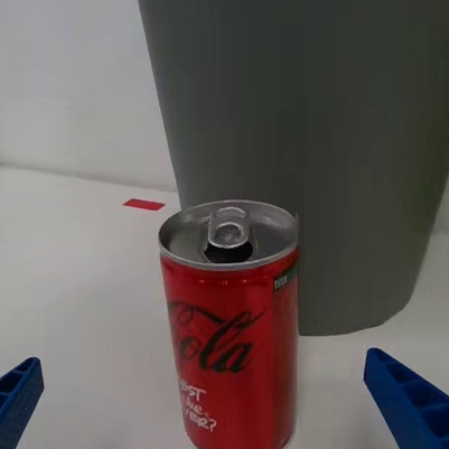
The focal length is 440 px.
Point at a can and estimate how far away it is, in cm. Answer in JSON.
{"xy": [231, 329], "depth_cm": 15.2}
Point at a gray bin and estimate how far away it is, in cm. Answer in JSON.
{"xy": [307, 80], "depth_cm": 18.6}
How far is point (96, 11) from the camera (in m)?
0.439
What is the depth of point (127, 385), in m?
0.238
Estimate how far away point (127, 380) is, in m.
0.242
